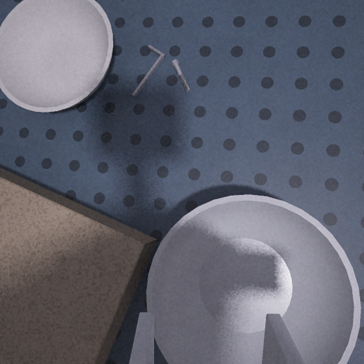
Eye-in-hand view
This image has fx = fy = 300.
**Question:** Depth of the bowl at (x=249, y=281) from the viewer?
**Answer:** approximately 178 mm

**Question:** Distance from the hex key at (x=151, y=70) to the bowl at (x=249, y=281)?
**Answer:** approximately 151 mm

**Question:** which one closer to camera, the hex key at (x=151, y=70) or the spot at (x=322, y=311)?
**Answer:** the spot at (x=322, y=311)

